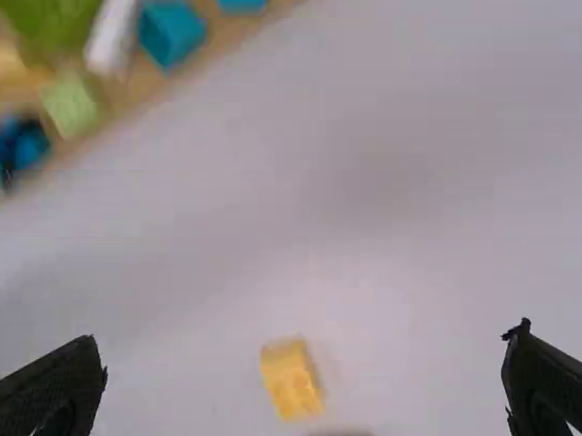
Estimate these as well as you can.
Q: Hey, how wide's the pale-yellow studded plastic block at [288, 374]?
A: It measures about 3.5 cm.
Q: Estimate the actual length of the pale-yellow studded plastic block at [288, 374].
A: My estimate is 5.4 cm.
